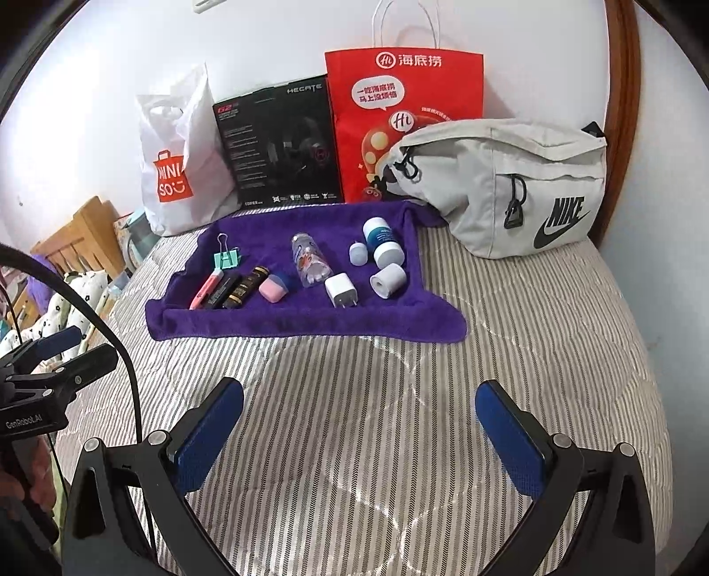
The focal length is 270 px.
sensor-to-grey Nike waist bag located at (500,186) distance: 26.6 centimeters
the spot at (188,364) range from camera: 27.9 centimeters
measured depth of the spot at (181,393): 25.4 centimeters
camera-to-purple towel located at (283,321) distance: 27.7 centimeters
